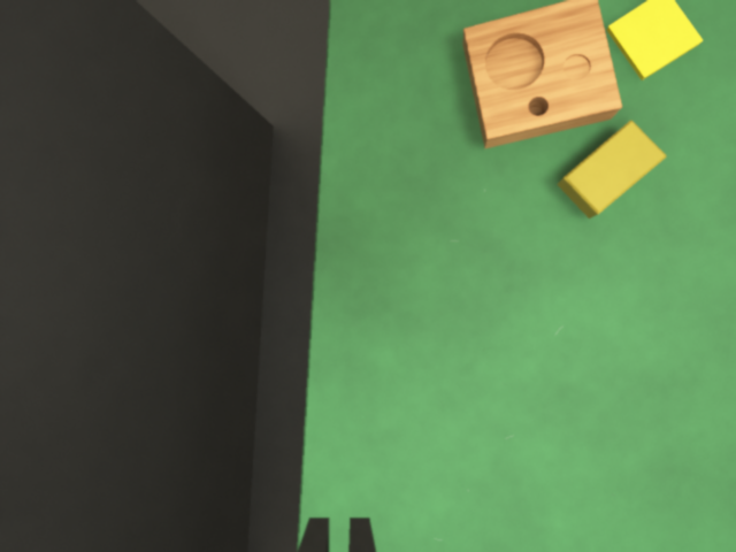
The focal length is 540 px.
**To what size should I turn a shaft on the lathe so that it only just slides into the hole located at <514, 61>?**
~4.2 cm.

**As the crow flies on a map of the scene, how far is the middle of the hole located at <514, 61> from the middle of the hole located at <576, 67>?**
~4.3 cm.

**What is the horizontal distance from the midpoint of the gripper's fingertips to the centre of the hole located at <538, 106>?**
~22.7 cm.

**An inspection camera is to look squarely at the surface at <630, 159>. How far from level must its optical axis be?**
~90°.

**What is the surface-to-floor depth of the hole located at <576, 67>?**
~0.3 cm.

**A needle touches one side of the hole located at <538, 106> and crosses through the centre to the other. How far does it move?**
~1.4 cm.

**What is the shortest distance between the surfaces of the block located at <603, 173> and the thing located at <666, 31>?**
~4.0 cm.

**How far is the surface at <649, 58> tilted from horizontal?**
~0°.

